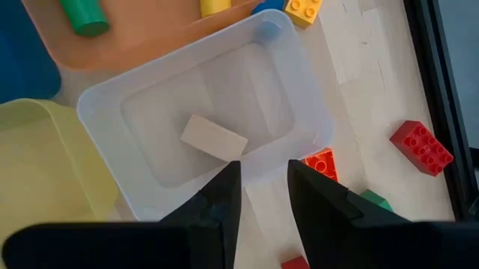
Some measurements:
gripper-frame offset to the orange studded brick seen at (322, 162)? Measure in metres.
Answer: 0.079 metres right, 0.065 metres down and 0.141 metres forward
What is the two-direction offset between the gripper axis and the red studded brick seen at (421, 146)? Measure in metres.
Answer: 0.198 metres right and 0.054 metres down
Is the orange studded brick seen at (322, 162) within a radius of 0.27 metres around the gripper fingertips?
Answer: yep
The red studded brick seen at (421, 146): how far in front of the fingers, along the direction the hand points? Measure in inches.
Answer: 6.2 inches
